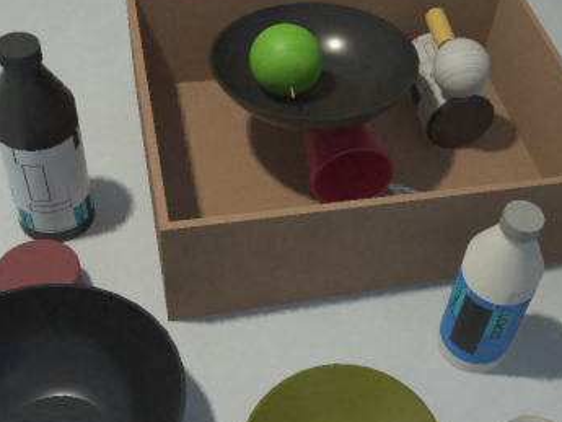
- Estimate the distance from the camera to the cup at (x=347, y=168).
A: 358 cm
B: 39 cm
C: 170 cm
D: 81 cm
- D
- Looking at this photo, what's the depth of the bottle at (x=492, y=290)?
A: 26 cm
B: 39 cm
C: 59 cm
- C
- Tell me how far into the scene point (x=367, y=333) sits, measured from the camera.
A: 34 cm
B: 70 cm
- B
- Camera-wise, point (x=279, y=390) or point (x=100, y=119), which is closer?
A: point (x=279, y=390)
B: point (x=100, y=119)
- A
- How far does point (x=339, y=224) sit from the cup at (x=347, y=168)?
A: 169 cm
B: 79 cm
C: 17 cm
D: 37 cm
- C
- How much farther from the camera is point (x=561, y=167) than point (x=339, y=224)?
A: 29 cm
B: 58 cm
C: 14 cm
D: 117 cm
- C
